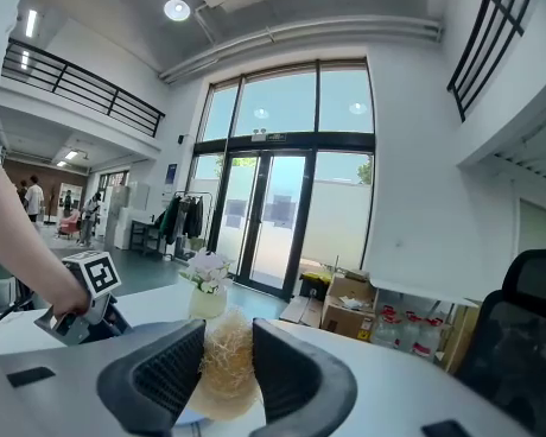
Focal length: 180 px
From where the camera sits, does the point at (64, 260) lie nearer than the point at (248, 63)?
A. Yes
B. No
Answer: A.
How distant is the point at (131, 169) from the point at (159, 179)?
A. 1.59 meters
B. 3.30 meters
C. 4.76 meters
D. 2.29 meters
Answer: A.
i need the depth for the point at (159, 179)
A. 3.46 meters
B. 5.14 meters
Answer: A.
